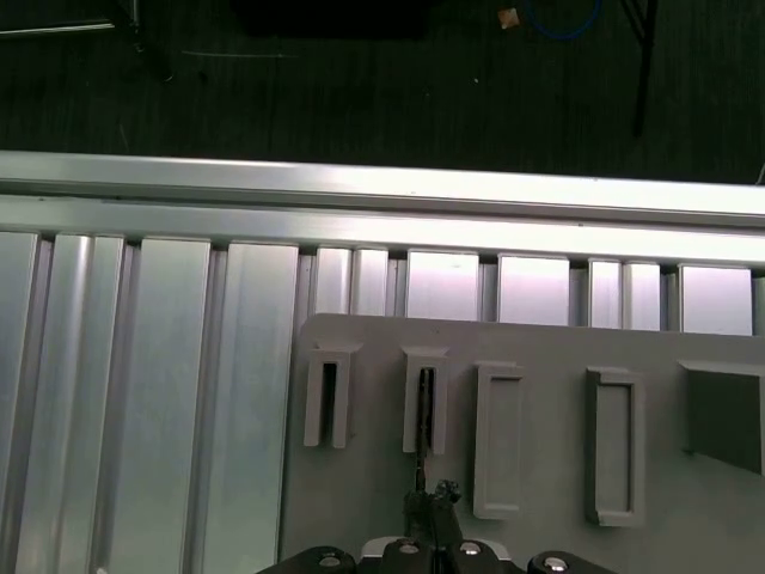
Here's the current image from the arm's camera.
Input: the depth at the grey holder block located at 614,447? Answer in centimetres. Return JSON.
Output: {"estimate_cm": 18.3}
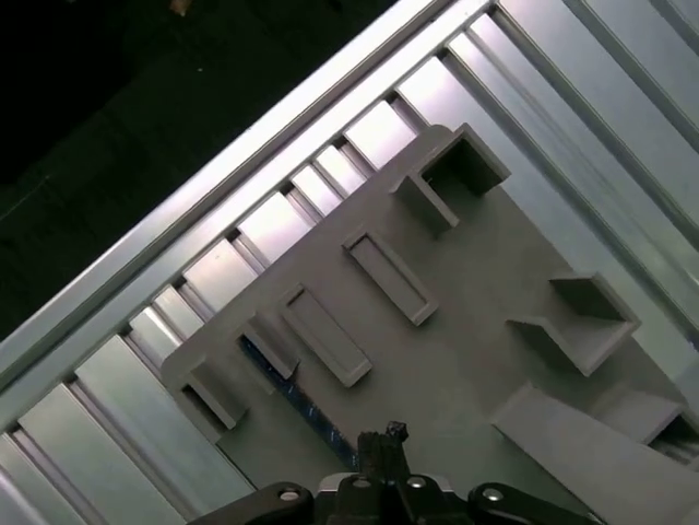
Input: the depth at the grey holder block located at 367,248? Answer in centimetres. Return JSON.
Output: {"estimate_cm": 22.6}
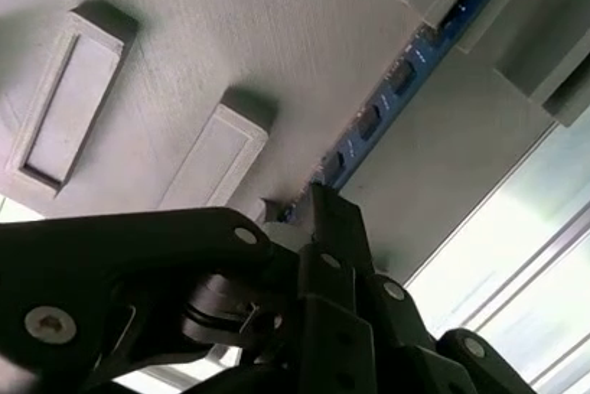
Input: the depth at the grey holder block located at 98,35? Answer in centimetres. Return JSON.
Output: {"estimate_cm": 15.5}
